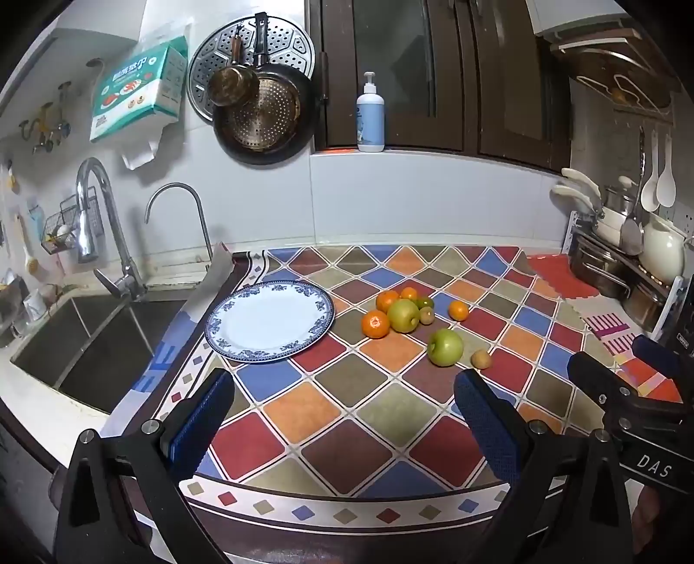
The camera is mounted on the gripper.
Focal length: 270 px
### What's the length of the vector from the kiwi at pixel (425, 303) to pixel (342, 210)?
28.5 cm

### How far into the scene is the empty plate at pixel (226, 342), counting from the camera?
37.4 cm

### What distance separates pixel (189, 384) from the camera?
31.1 cm

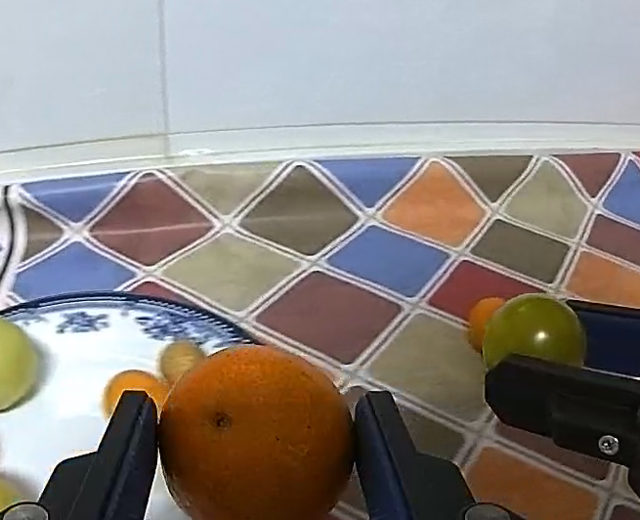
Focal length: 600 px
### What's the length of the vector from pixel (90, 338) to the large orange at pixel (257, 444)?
23.4 cm

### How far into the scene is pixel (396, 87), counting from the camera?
45.7 cm

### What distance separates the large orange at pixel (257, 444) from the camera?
11.2 cm

